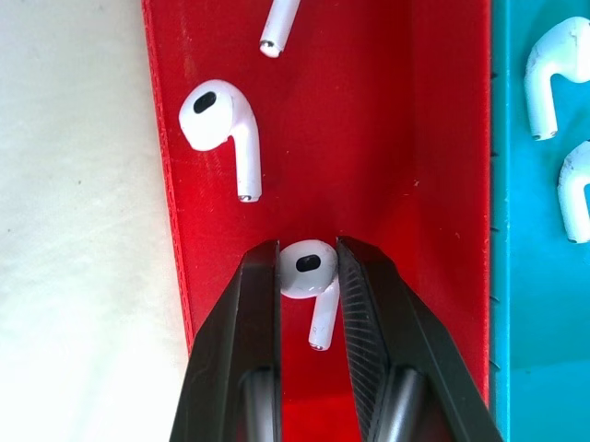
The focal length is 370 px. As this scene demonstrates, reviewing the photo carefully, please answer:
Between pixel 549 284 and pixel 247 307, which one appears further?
pixel 549 284

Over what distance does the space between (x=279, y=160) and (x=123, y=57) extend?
0.172 feet

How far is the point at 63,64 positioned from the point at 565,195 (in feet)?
0.51

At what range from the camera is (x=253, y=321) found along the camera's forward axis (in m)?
0.07

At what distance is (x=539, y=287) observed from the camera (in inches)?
4.72

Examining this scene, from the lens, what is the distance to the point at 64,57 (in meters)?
0.10

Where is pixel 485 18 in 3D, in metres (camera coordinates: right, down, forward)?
(0.040, -0.041, 0.073)

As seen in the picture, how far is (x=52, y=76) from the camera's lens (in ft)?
0.33

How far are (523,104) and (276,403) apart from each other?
11.0cm

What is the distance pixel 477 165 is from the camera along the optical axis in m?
0.08

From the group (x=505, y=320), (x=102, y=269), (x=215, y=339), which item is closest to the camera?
(x=215, y=339)

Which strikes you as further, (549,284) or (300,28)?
(549,284)

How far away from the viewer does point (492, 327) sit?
87mm

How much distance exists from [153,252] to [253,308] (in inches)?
2.22

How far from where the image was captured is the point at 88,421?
118 millimetres

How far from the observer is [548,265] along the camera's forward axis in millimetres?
119

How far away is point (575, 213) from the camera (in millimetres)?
112

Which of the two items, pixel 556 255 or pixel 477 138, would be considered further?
pixel 556 255

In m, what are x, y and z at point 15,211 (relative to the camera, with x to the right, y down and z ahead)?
(-0.080, -0.003, 0.106)

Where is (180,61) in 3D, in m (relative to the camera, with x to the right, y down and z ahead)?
(-0.030, -0.044, 0.101)

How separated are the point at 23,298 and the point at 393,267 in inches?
4.30

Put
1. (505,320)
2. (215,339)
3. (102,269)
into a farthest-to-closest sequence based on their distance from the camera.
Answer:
1. (102,269)
2. (505,320)
3. (215,339)

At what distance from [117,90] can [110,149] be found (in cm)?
1.7
